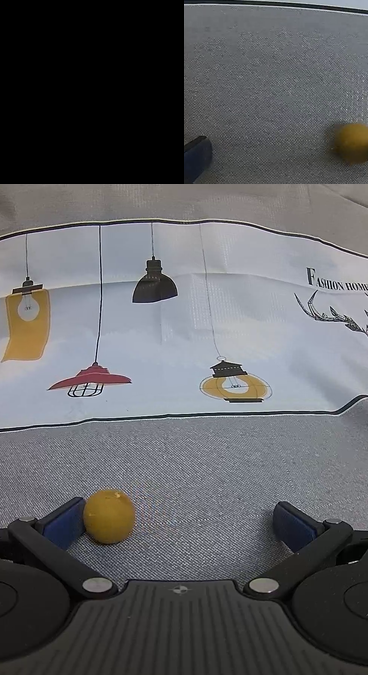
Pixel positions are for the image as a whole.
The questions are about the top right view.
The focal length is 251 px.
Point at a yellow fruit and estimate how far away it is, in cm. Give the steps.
Position in the image: (354, 142)
Edge pixels: (353, 163), (356, 122)
Size in pixels = √((356 − 353)² + (163 − 122)²) = 41 px
Physical size ≈ 2.6 cm
Distance = focal length × physical size ÷ size in pixels = 251 × 2.6 ÷ 41 = 15.9 cm
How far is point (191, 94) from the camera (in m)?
0.161
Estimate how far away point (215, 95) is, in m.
0.163
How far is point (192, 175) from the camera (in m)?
0.107
